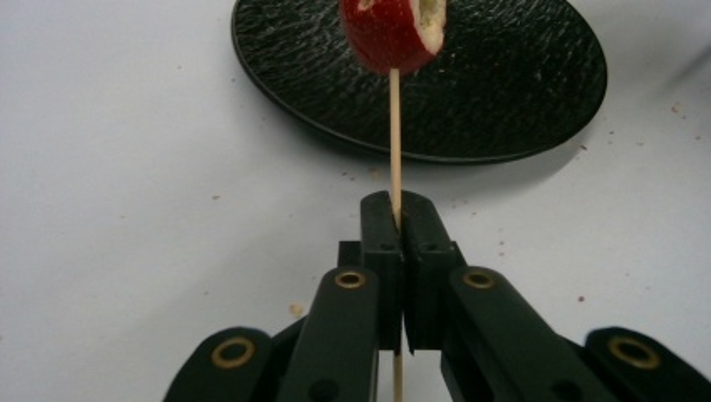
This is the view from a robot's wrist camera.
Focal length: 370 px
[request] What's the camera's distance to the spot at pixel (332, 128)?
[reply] 15.5 cm
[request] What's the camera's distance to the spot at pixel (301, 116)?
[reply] 15.6 cm
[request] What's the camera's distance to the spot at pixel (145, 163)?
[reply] 16.5 cm
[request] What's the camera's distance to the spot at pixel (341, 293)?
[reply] 6.7 cm
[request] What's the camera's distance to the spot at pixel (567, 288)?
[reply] 14.7 cm
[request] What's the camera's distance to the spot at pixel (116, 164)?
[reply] 16.3 cm
